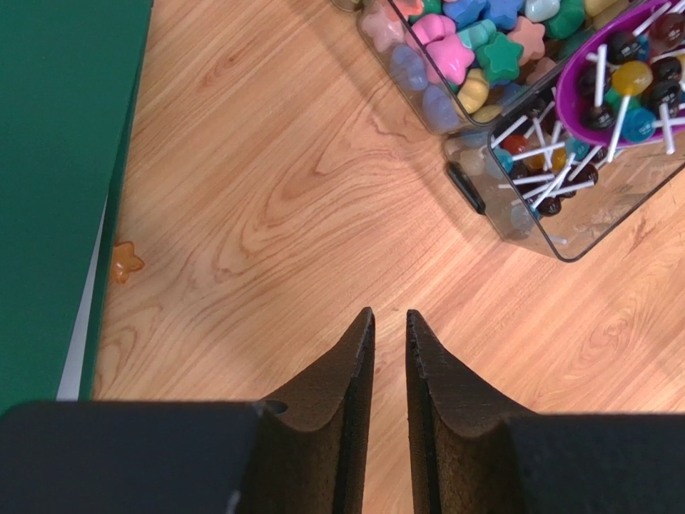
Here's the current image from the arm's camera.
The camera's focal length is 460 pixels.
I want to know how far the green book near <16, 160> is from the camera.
The depth is 20 centimeters.

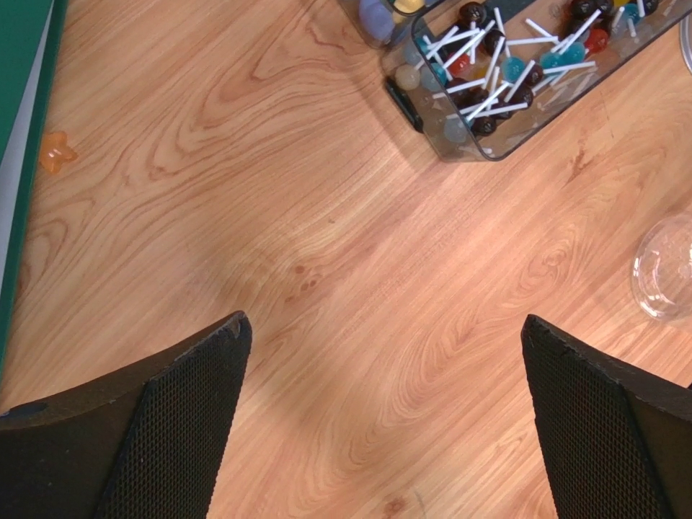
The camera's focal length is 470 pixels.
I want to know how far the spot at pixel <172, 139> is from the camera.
The depth is 26 centimeters.

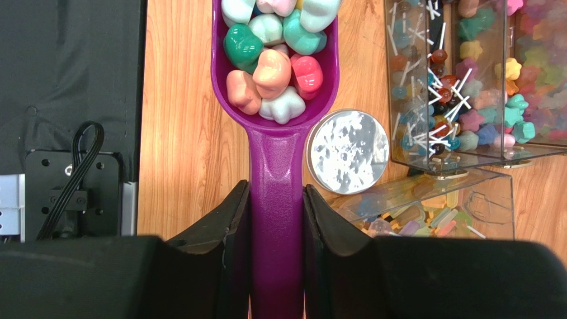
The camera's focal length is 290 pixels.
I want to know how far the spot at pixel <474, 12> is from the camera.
The depth is 29 centimeters.

